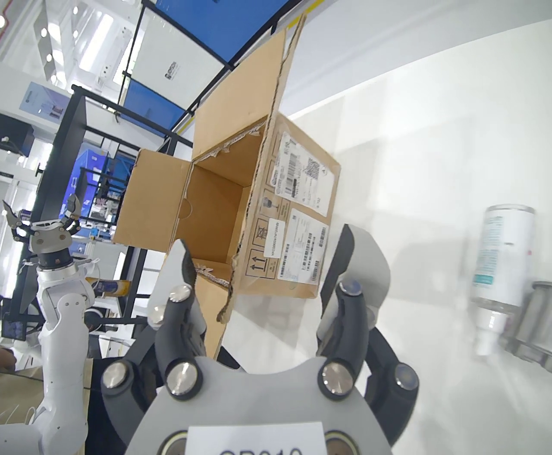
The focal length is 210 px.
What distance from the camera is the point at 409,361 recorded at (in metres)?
0.23

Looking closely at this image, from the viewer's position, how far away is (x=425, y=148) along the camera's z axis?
0.885 feet

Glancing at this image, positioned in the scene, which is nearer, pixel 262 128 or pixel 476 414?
pixel 476 414

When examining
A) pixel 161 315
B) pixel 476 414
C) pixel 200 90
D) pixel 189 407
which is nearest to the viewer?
pixel 189 407

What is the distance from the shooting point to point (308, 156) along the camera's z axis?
32.2 cm

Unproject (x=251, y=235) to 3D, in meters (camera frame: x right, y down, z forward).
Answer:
(-0.025, 0.013, 0.254)

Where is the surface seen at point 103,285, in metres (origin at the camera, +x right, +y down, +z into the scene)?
(-0.633, 0.224, 0.761)

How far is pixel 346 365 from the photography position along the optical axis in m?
0.06

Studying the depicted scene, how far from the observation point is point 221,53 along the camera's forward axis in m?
2.29

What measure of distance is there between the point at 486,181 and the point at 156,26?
10.158ft

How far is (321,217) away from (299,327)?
0.634ft

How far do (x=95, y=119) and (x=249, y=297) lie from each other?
412.6 centimetres

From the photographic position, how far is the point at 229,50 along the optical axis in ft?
7.37

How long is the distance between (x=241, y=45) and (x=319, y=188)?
2.70 m

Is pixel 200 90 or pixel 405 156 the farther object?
pixel 200 90

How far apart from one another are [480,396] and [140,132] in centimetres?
441.0

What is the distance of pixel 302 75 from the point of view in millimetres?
1562

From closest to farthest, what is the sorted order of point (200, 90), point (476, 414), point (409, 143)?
1. point (476, 414)
2. point (409, 143)
3. point (200, 90)

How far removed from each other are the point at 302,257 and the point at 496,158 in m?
0.26

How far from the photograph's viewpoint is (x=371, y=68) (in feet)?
3.65

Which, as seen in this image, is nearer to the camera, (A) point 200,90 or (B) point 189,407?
(B) point 189,407

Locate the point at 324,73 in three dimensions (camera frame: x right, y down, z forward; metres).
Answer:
(0.364, -1.058, 1.391)

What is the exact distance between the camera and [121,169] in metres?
3.07
